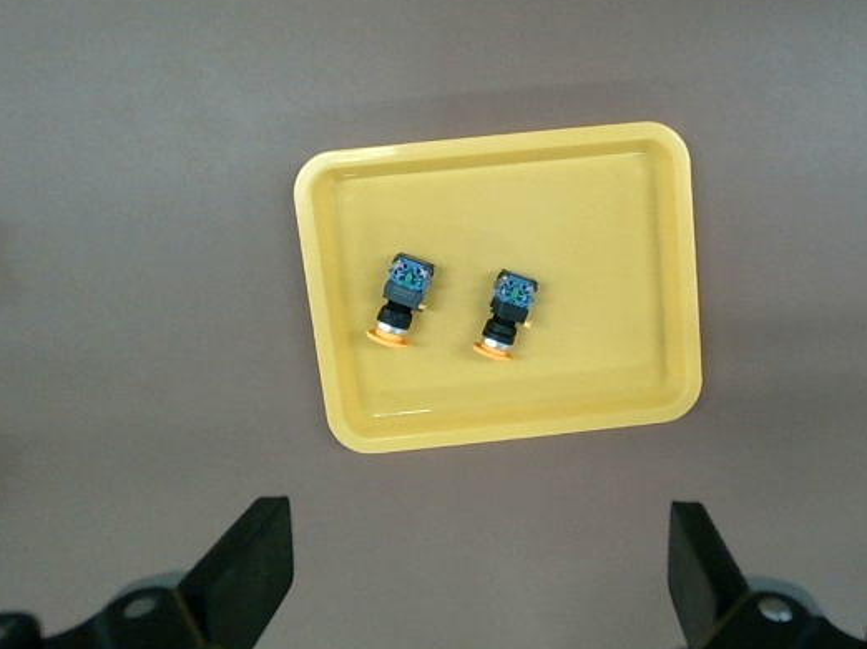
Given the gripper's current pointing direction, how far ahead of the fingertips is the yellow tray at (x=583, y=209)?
Close to 16 inches.
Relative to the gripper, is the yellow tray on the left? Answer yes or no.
No
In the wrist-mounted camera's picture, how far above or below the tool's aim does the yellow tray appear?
Estimate: 3 inches up.
